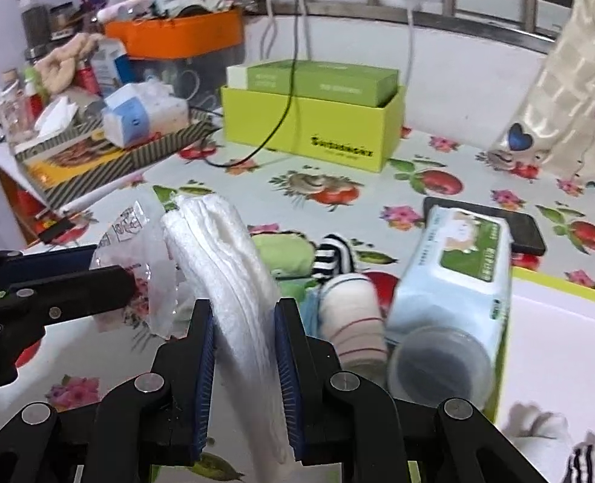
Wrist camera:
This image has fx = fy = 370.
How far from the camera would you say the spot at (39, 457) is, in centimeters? roughly 4.9 cm
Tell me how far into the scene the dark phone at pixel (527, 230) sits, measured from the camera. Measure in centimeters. roughly 40.4 cm
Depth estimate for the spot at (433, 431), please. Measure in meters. roughly 0.072 m
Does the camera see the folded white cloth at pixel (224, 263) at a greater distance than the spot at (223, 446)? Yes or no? no
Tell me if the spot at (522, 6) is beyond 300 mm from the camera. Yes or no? yes
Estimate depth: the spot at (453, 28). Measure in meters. roughly 0.502 m
